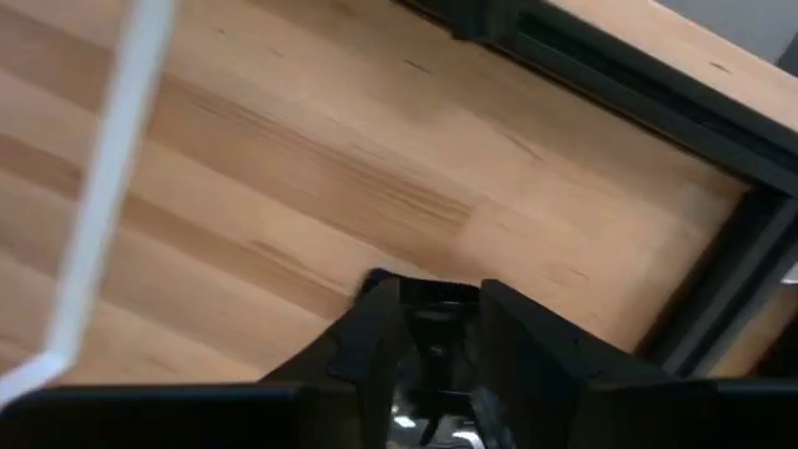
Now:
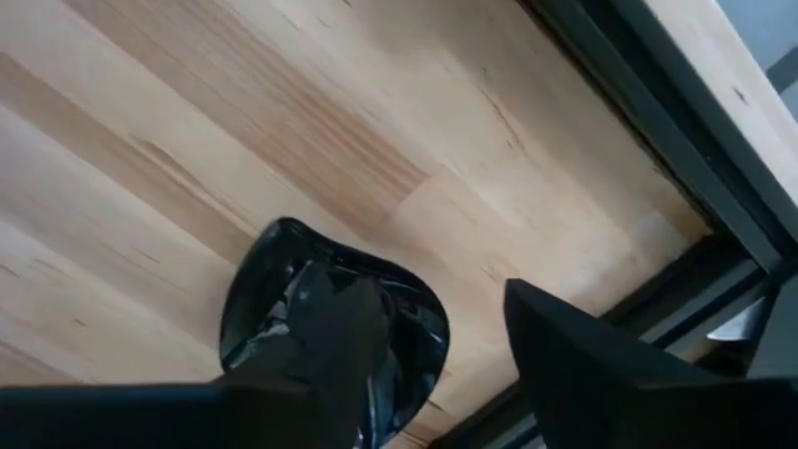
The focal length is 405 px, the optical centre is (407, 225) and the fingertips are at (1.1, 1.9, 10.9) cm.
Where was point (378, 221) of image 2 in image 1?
[444, 255]
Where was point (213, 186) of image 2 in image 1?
[308, 262]
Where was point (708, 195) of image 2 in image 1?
[731, 159]
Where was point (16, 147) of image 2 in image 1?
[168, 270]
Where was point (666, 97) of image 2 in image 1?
[651, 91]
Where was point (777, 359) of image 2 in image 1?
out of view
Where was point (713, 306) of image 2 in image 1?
[775, 251]
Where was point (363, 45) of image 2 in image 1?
[394, 123]
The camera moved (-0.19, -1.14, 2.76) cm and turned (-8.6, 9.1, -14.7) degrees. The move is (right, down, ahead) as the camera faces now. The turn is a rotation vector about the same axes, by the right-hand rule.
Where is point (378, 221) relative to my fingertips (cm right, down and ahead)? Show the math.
Same point in image 1: (444, 255)
Lens distortion: small
Corrected for the turn = (444, 255) rotated by (8.6, -9.1, 14.7) degrees = (379, 195)
Parallax in y = 195 − 221 = -26 px
Pixels from centre = 195 − 225 = -30 px
Depth = (focal length × move down − pixels from centre × move ahead) ÷ parallax = (405 × (-1.14) − (-30) × 2.76) ÷ (-26) = (-461.7 − (-82.8)) ÷ (-26) = -378.9 ÷ (-26) = 14.6 cm
Right of the camera = (x − centre x) × depth ÷ focal length = (378 − 407) × 14.6 ÷ 405 = -1.0 cm
Down from the camera = (y − centre y) × depth ÷ focal length = (221 − 225) × 14.6 ÷ 405 = -0.1 cm
From the fingertips = (right, down, depth) − fingertips = (-1.0, -0.1, 14.6) − (1.1, 1.9, 10.9) = (-2.1, -2.0, 3.7) cm
Between the fingers? no
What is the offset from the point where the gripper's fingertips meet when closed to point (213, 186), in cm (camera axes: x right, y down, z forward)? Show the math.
Same point in image 1: (308, 262)
Lens distortion: small
Corrected for the turn = (308, 262) rotated by (8.6, -9.1, 14.7) degrees = (238, 166)
Parallax in x = 238 − 213 = 25 px
Pixels from centre = 238 − 407 = -169 px
Depth = (focal length × move right − pixels from centre × move ahead) ÷ parallax = (405 × (-0.19) − (-169) × 2.76) ÷ 25 = (-76.95 − (-466.44)) ÷ 25 = 389.49 ÷ 25 = 15.6 cm
Right of the camera = (x − centre x) × depth ÷ focal length = (213 − 407) × 15.6 ÷ 405 = -7.5 cm
Down from the camera = (y − centre y) × depth ÷ focal length = (186 − 225) × 15.6 ÷ 405 = -1.5 cm
From the fingertips = (right, down, depth) − fingertips = (-7.5, -1.5, 15.6) − (1.1, 1.9, 10.9) = (-8.6, -3.4, 4.7) cm
Between the fingers? no
